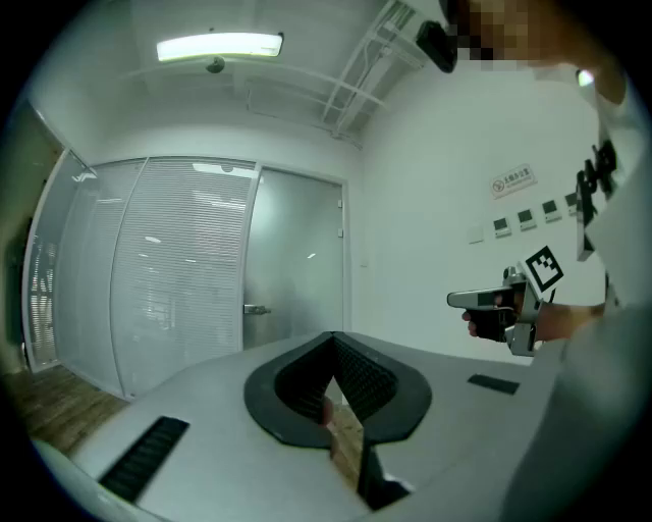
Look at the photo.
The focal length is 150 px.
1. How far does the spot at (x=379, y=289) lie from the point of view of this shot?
From the lens, the spot at (x=379, y=289) is about 4.3 feet away.
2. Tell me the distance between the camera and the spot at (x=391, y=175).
The spot at (x=391, y=175) appears at a camera distance of 4.3 feet.
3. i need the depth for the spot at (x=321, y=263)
The camera depth at the spot at (x=321, y=263) is 4.5 feet.
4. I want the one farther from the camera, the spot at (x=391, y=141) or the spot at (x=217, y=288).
Between the spot at (x=391, y=141) and the spot at (x=217, y=288), the more distant from the lens is the spot at (x=391, y=141).
